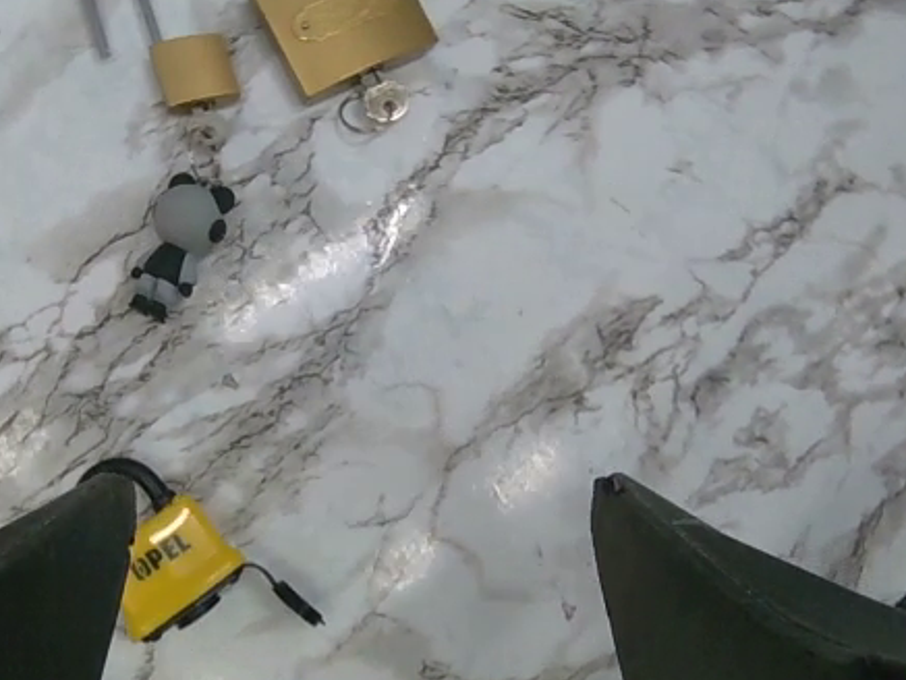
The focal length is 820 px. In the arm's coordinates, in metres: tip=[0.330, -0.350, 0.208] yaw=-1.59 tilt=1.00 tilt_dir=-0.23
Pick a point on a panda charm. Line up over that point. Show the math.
Panda charm: pixel (189, 212)
Spot straight below the gripper: (239, 480)
Error right in the picture ~ -0.023 m
Error up in the picture ~ 0.102 m
Picture right, in the arm's axes = (cos(yaw), sin(yaw)) = (cos(-1.59), sin(-1.59)) = (-0.019, -1.000)
Picture up, in the arm's axes = (-sin(yaw), cos(yaw)) = (1.000, -0.019)
Move = error right * picture right + error up * picture up = -0.023 * (-0.019, -1.000) + 0.102 * (1.000, -0.019) = (0.102, 0.021) m
Target = tip + move = (0.330, -0.350) + (0.102, 0.021) = (0.432, -0.329) m
Length of the move = sqrt(0.102**2 + 0.021**2) = 0.104 m
Already lined up (within 0.02 m)? 0.104 >= 0.02, so no
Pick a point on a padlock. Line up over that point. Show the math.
Padlock: pixel (341, 11)
Spot straight below the gripper: (239, 480)
Error right in the picture ~ 0.035 m
Error up in the picture ~ 0.193 m
Picture right, in the arm's axes = (cos(yaw), sin(yaw)) = (cos(-1.59), sin(-1.59)) = (-0.019, -1.000)
Picture up, in the arm's axes = (-sin(yaw), cos(yaw)) = (1.000, -0.019)
Move = error right * picture right + error up * picture up = 0.035 * (-0.019, -1.000) + 0.193 * (1.000, -0.019) = (0.192, -0.039) m
Target = tip + move = (0.330, -0.350) + (0.192, -0.039) = (0.522, -0.389) m
Length of the move = sqrt(0.192**2 + (-0.039)**2) = 0.196 m
Already lined up (within 0.02 m)? 0.196 >= 0.02, so no
